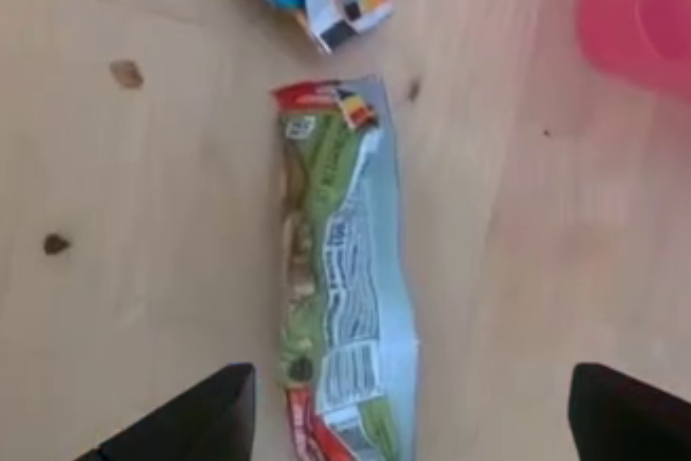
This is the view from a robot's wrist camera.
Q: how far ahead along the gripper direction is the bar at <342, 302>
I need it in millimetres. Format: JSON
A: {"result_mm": 76}
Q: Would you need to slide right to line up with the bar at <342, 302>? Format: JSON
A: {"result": false}
